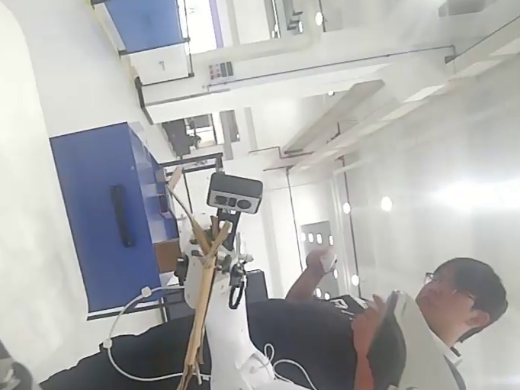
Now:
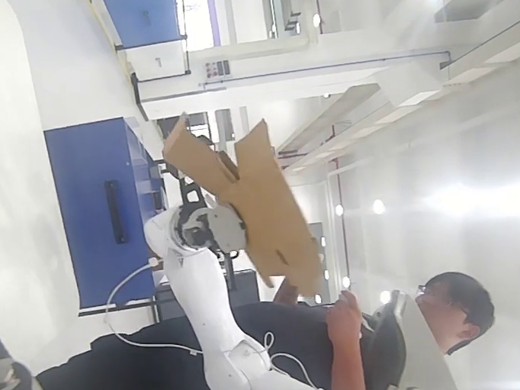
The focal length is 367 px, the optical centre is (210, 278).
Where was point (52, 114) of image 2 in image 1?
[57, 121]
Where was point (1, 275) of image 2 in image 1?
[9, 282]
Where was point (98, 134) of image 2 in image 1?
[103, 139]
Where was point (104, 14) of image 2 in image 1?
[107, 20]
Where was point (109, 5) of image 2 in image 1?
[112, 11]
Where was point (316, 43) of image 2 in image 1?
[319, 41]
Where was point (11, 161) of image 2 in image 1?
[17, 169]
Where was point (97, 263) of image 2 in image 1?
[104, 268]
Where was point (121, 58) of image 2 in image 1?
[125, 63]
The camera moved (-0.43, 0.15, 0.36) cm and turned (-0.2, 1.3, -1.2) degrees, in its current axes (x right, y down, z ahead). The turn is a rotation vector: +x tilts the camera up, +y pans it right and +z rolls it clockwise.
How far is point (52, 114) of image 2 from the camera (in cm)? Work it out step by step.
Match in image 1: (57, 121)
Lens distortion: small
Corrected for the turn = (57, 121) rotated by (0.2, -1.3, 1.2) degrees = (50, 115)
Parallax in x = 50 − 52 = -2 px, too small to triangulate
Estimated depth ≈ 268.8 cm
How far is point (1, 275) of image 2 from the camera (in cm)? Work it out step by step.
Match in image 1: (9, 282)
Lens distortion: small
Corrected for the turn = (9, 282) rotated by (0.2, -1.3, 1.2) degrees = (-2, 276)
Parallax in x = -2 − 1 = -3 px, too small to triangulate
Estimated depth ≈ 48.8 cm
